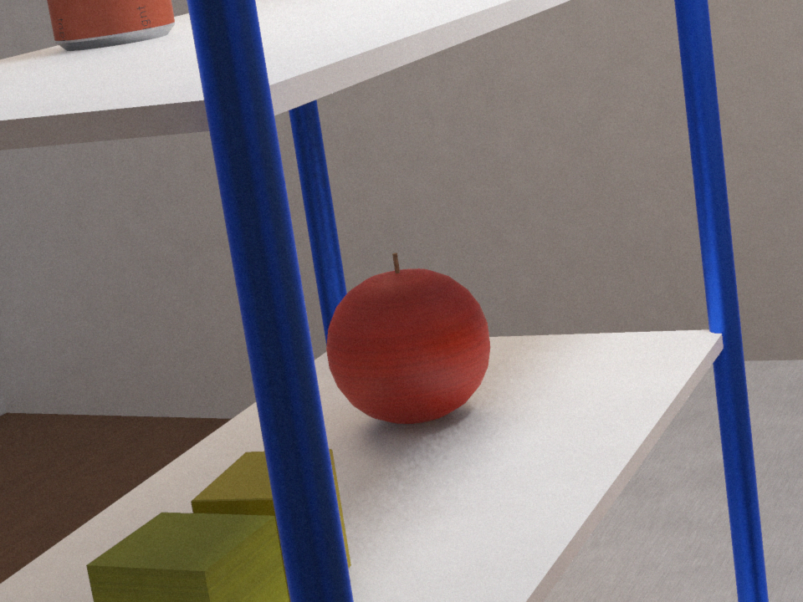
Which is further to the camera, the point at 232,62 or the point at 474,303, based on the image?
the point at 474,303

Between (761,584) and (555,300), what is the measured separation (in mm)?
3121

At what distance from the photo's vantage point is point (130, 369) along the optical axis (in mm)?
4790

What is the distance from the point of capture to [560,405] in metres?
0.863

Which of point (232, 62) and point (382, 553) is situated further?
point (382, 553)

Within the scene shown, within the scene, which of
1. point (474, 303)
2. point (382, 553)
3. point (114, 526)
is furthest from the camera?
point (474, 303)

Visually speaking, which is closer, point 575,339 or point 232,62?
point 232,62

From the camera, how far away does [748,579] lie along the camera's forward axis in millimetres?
982

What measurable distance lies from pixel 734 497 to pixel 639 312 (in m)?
3.052

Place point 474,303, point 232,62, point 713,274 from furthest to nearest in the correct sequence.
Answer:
1. point 713,274
2. point 474,303
3. point 232,62

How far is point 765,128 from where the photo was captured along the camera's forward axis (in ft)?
12.249

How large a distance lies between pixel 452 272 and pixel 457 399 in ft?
11.039

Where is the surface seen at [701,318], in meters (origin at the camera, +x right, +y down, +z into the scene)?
(0.696, 0.040, 3.930)

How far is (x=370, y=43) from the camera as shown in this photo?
0.552 metres

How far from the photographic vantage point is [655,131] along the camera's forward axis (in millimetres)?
3857

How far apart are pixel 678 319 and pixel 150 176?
4.944 ft

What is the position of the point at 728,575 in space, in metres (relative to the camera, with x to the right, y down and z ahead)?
(0.228, 0.191, 1.177)

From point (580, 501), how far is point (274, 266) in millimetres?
315

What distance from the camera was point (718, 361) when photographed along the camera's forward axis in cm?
95.4

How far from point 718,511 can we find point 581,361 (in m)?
0.406

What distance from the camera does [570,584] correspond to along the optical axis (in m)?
1.202

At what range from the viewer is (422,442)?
83.8cm

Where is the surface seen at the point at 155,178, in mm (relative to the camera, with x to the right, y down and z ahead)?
(-661, -330, 4563)
